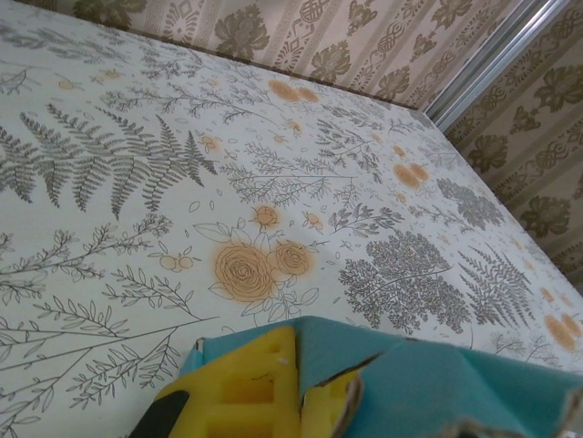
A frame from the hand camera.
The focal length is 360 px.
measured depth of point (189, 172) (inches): 10.3
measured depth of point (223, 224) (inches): 9.7
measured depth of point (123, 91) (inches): 11.1
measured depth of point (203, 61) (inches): 14.7
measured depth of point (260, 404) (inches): 2.4
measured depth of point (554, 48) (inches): 21.3
